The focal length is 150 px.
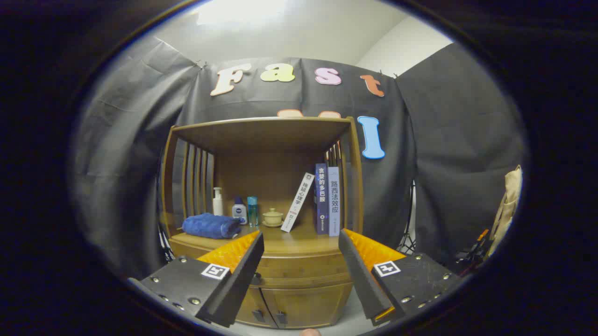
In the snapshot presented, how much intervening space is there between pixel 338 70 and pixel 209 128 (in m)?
1.02

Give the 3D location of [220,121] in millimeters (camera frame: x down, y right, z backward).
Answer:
(-169, -228, -354)

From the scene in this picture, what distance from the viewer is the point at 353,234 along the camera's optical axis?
12.7cm

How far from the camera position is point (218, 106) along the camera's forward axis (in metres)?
0.73

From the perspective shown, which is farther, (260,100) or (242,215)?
(260,100)

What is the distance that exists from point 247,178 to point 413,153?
3.366 ft

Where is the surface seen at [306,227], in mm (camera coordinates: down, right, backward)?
(237, 14, -557)

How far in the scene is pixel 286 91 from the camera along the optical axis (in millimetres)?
781

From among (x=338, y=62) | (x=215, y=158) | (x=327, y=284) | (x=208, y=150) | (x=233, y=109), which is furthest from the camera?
(x=338, y=62)

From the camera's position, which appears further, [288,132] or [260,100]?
[260,100]

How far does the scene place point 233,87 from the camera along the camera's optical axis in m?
0.75

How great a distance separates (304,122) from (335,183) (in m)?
0.23

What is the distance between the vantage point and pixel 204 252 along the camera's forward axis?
0.29m

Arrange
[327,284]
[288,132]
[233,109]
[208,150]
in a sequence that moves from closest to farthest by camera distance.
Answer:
1. [327,284]
2. [288,132]
3. [208,150]
4. [233,109]

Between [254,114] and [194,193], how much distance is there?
556mm

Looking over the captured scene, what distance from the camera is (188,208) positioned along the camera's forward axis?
41.0 cm

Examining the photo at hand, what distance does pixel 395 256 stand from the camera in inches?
3.03

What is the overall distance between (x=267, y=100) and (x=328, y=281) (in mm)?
968

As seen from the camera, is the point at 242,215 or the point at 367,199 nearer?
the point at 242,215

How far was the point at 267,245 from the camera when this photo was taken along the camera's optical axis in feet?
1.25

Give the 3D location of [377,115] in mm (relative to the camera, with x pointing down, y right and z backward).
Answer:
(-436, 482, -836)

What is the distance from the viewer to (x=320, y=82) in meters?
0.82

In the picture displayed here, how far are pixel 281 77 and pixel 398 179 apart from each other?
1.05 m
